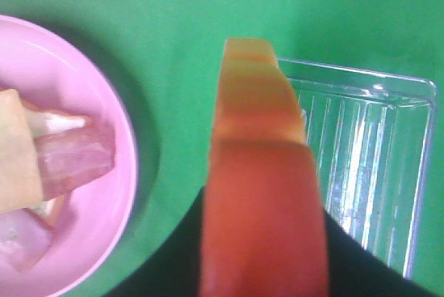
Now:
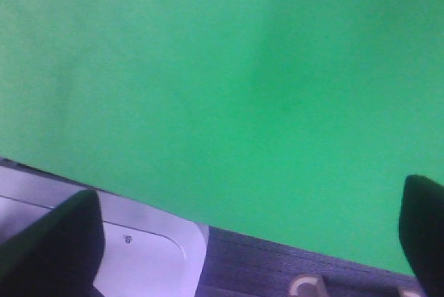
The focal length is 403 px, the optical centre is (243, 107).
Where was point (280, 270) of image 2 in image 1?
out of view
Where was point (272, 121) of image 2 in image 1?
out of view
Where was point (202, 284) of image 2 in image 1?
out of view
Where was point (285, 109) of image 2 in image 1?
out of view
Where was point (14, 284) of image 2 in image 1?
on the gripper
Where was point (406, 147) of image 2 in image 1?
out of view
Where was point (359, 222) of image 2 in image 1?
out of view
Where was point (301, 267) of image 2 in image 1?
out of view
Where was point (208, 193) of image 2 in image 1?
out of view
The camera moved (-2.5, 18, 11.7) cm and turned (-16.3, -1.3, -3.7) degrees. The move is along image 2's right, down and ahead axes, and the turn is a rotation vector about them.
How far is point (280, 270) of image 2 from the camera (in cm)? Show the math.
Same point in image 1: out of view, so can't triangulate
Estimated depth: about 32.3 cm
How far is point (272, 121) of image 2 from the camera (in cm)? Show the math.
Same point in image 1: out of view, so can't triangulate
Estimated depth: about 28.0 cm
